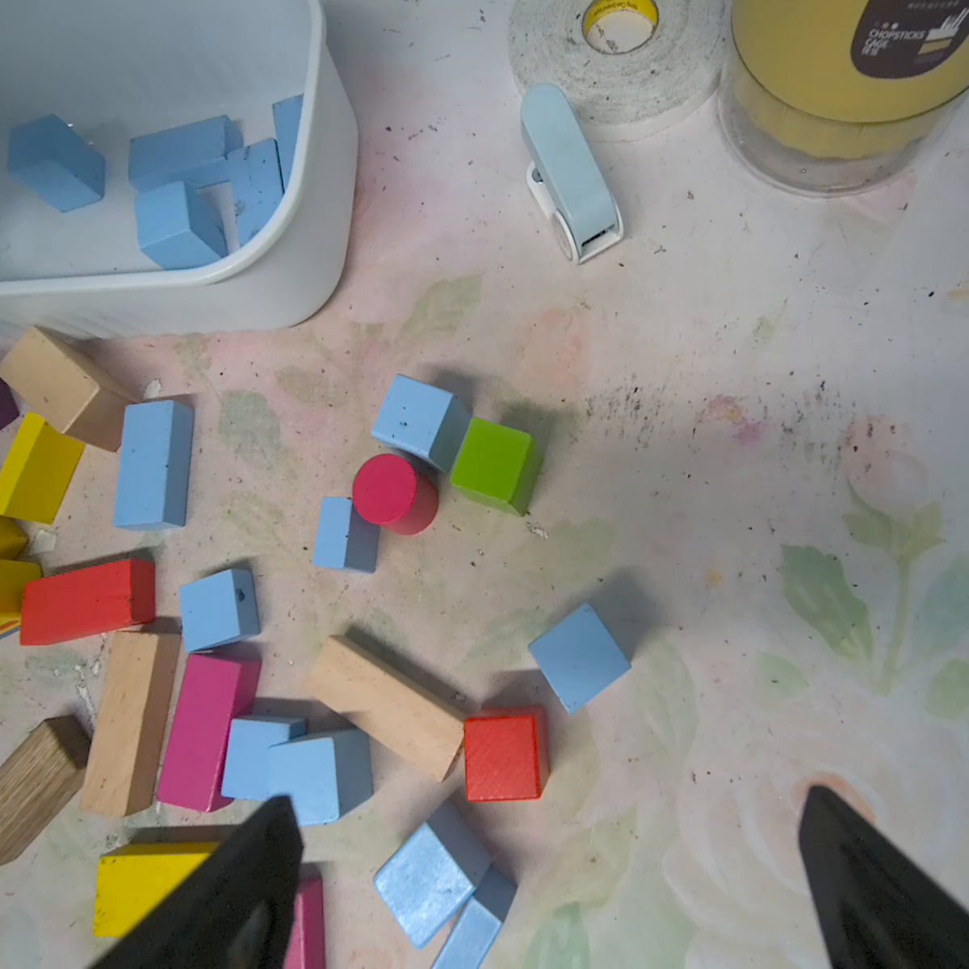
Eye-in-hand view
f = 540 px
Q1. If a robot sorting these two by position mixed up its rule and ordered them left-to-right instead of right-to-left, which comes first, the red cube at [505, 735] or the blue cube at [53, 159]? Return JSON.
A1. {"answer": "the blue cube"}

Q2. Which direction, right or left, is a sideways-moving arm going if it passes over the red cube at [505, 735] before the blue cube at [53, 159]? Return JSON.
A2. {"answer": "left"}

